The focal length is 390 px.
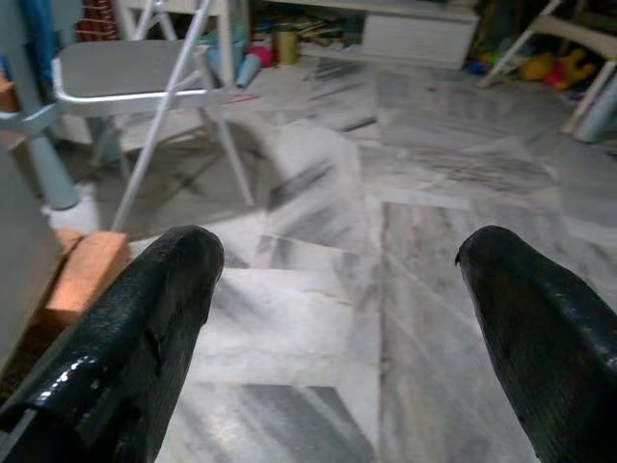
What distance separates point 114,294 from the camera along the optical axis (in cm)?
6.6

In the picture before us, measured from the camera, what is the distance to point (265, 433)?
2.462 ft

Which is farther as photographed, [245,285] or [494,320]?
[245,285]

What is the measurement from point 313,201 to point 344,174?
18.6 cm

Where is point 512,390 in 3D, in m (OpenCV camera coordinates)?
(0.041, 0.033, 0.079)

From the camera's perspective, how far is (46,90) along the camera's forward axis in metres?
1.022

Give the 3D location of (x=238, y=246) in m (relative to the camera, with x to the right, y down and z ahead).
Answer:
(-0.190, 0.052, 1.076)

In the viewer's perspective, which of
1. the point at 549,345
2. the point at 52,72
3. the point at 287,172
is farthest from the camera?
the point at 287,172

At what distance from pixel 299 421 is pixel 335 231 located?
1.750ft

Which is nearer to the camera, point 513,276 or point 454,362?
point 513,276

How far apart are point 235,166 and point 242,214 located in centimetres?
16.0

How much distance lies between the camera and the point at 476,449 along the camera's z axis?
75.5cm

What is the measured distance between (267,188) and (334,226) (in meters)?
0.261

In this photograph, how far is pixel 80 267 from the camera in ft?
2.495

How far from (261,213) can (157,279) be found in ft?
3.656

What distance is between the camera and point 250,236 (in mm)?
1103

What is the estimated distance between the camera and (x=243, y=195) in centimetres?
123.1

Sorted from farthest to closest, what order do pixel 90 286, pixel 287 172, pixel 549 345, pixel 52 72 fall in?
1. pixel 287 172
2. pixel 52 72
3. pixel 90 286
4. pixel 549 345

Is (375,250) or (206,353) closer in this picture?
(206,353)

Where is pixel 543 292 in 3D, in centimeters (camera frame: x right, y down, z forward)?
(4.2, 1.2, 6.9)

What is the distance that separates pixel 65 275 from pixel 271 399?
468 millimetres

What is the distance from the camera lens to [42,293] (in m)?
0.689

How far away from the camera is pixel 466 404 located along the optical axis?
0.813 m
